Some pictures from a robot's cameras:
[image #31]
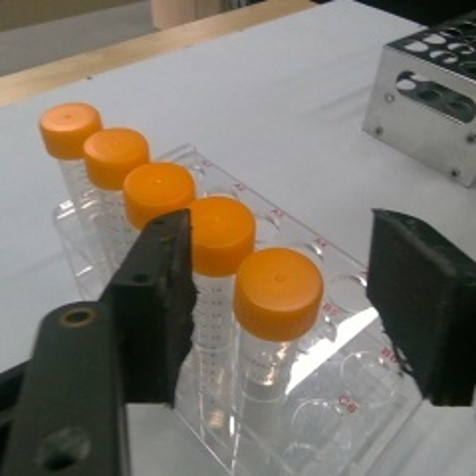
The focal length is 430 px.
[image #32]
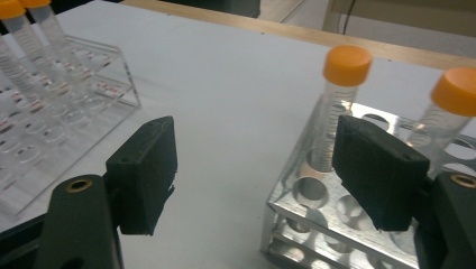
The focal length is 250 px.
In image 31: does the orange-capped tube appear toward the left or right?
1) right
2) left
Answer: 2
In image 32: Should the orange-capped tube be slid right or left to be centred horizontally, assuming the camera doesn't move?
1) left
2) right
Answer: 1
